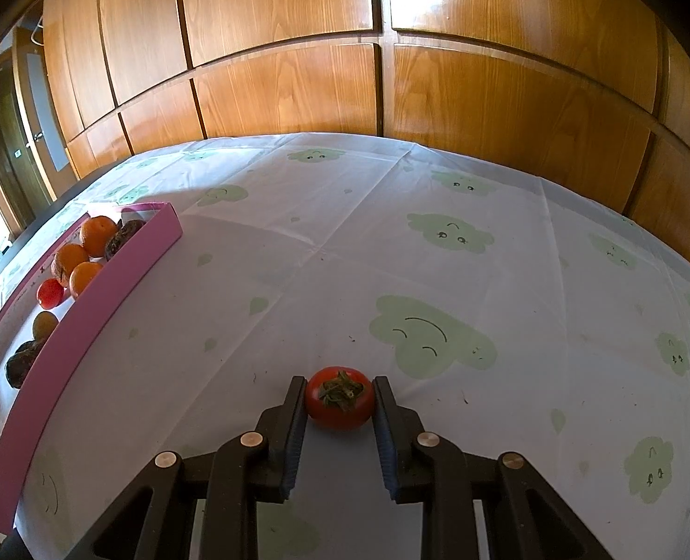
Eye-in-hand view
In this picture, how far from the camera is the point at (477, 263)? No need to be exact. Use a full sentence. The depth of the point at (477, 263) is 0.18 m.
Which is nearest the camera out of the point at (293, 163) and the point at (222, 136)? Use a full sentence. Between the point at (222, 136) and the point at (293, 163), the nearer to the camera turns out to be the point at (293, 163).
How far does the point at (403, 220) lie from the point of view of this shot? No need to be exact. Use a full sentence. In camera coordinates, the point at (403, 220) has a depth of 0.21 m.
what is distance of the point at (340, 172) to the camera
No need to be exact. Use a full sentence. The scene depth at the point at (340, 172) is 0.28 m.
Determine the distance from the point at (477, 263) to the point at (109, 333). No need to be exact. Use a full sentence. Between the point at (477, 263) and the point at (109, 333), the distance is 0.25 m.
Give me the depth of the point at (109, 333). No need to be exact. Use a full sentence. In this image, the depth of the point at (109, 333) is roughly 0.14 m.
